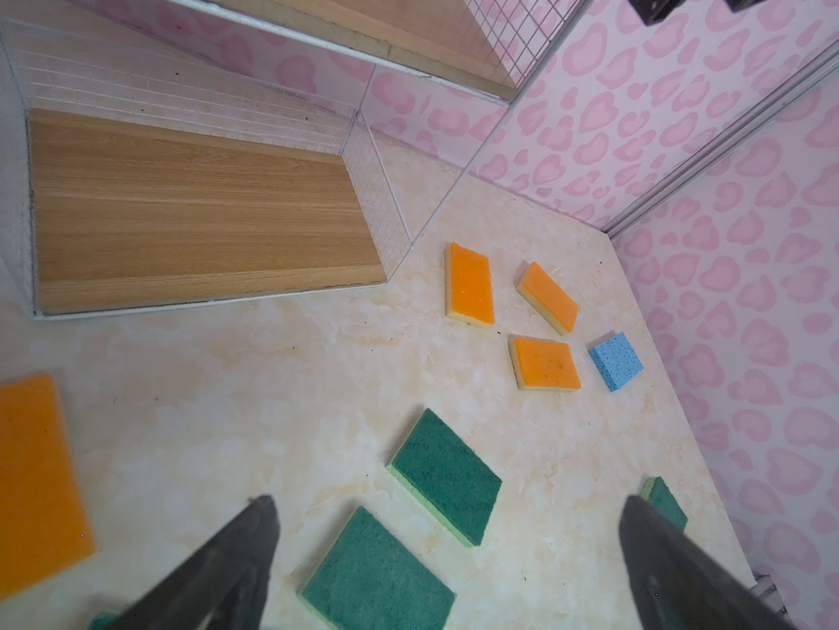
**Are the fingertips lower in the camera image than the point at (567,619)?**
No.

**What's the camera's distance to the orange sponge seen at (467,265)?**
From the lens, the orange sponge seen at (467,265) is about 518 mm away.

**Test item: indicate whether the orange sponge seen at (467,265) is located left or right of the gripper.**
To grasp the orange sponge seen at (467,265), the jaws have to slide right.

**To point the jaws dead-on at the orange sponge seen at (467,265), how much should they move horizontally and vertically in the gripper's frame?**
To center the orange sponge seen at (467,265) on the tool axis, the gripper moves 39 mm right and 85 mm down.

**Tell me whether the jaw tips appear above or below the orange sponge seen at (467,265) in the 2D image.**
In the 2D image, the jaw tips are below the orange sponge seen at (467,265).

